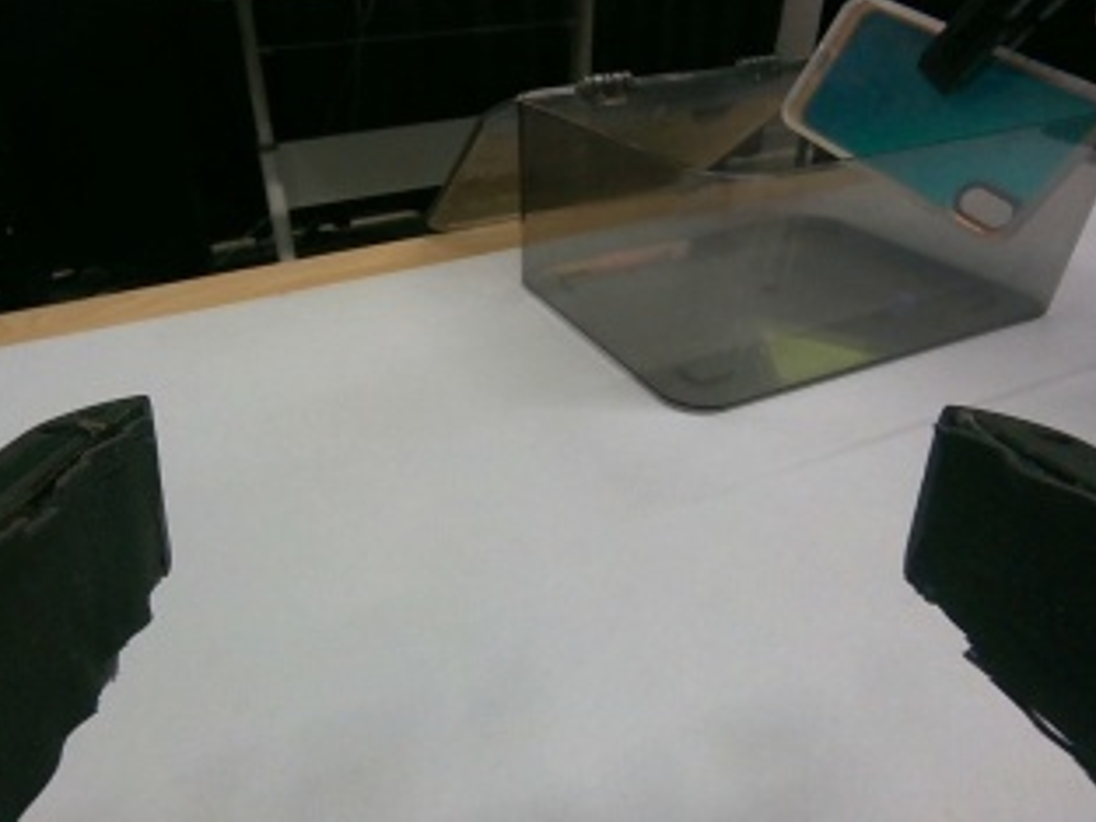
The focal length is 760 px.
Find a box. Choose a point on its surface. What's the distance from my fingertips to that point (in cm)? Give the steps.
Where the fingertips would meet: pixel (531, 453), depth ~ 11.4 cm
Box: pixel (761, 264), depth ~ 27.9 cm
Ahead = object depth - fingertip depth = 27.9 - 11.4 = 16.5 cm
Right of the fingertips ~ 9.9 cm
Down from the fingertips ~ -5.9 cm
Straight-line distance = sqrt(ahead**2 + right**2 + down**2) = sqrt(16.5**2 + 9.9**2 + (-5.9)**2) = 20.1 cm
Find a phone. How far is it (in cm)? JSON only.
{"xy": [978, 145], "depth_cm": 29.2}
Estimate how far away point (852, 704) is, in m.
0.198
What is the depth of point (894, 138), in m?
0.388
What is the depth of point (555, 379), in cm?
34.0
